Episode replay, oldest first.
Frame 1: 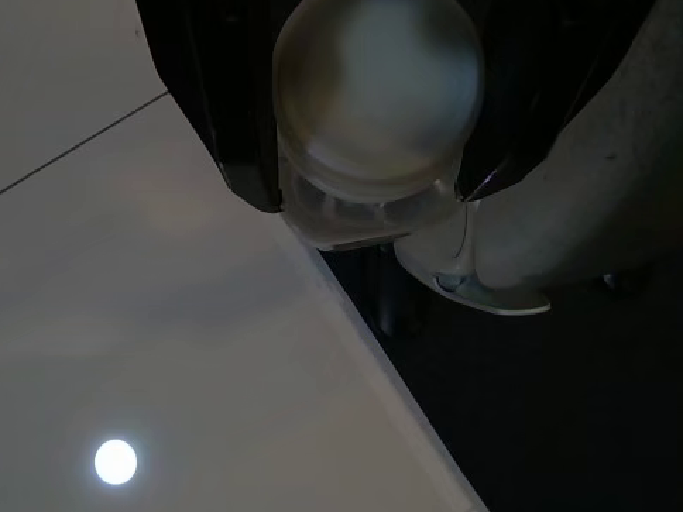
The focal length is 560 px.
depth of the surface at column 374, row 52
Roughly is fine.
0.09 meters

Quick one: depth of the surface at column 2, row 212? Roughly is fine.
0.59 meters

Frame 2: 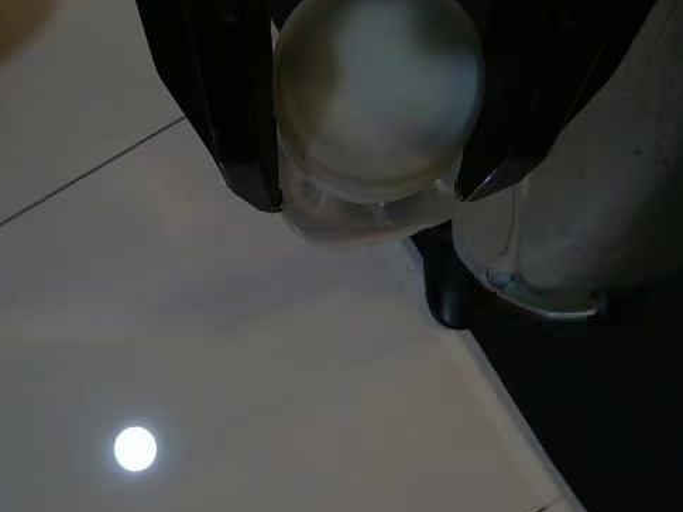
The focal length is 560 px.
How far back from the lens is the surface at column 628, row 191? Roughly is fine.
0.15 meters

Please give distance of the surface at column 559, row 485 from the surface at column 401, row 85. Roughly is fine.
0.57 meters

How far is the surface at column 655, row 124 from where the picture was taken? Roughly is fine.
0.13 meters

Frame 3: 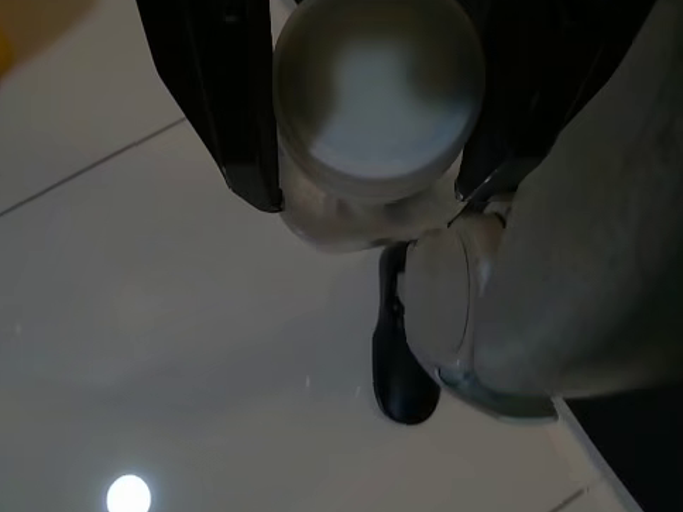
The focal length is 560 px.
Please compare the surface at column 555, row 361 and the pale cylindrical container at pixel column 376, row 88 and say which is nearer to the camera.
the pale cylindrical container at pixel column 376, row 88

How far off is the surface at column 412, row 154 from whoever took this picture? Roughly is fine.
0.09 meters

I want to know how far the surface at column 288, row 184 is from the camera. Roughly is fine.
0.11 meters

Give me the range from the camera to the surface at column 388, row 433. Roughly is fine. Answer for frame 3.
0.55 meters

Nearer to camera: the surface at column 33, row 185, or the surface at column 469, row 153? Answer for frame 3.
the surface at column 469, row 153

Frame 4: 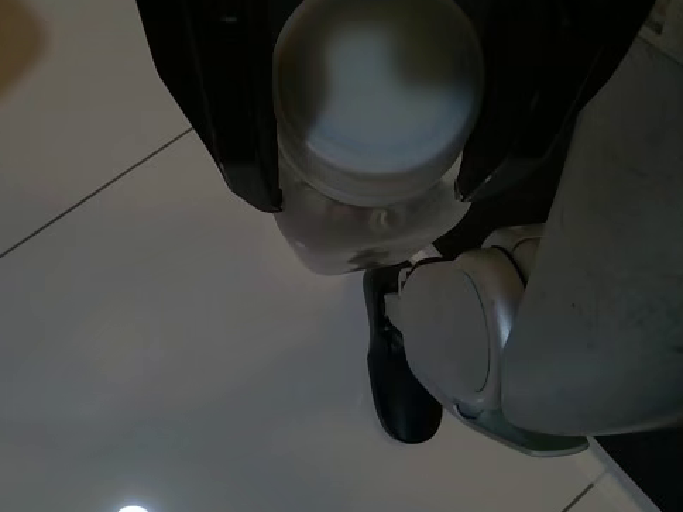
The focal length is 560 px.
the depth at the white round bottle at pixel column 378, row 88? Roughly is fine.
0.10 meters

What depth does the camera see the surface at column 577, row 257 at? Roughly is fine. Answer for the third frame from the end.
0.19 meters

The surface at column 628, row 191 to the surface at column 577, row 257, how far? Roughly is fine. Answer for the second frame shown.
0.05 meters

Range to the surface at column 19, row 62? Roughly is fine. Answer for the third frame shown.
0.59 meters

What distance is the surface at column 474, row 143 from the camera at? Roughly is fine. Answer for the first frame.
0.10 meters

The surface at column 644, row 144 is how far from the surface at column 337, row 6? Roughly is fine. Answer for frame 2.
0.08 meters

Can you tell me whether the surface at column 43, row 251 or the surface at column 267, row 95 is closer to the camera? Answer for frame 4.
the surface at column 267, row 95

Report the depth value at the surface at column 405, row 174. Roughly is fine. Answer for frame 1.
0.10 meters

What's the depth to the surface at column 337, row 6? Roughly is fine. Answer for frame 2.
0.09 meters

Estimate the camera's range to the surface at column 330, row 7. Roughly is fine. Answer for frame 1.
0.10 meters

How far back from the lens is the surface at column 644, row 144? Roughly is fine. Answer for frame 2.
0.13 meters

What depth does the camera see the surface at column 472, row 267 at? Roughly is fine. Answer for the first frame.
0.26 meters

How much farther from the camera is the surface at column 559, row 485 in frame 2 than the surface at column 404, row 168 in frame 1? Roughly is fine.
0.46 meters

